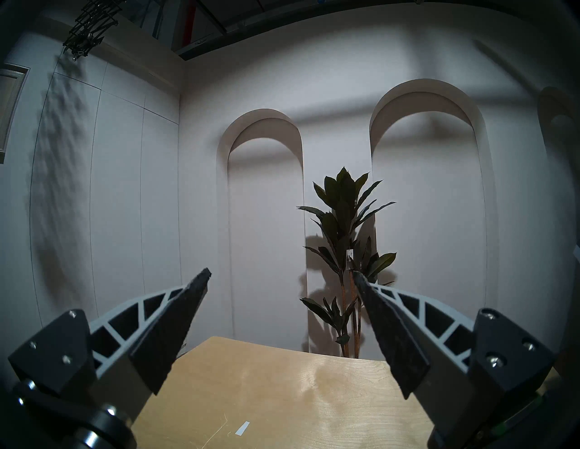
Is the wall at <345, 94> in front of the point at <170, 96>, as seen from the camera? Yes
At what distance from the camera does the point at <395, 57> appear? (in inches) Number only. 55.4
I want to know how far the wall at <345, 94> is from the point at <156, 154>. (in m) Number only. 1.609
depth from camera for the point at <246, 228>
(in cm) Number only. 200.6
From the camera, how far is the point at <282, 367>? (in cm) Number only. 65.1
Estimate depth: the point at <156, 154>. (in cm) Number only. 179.6
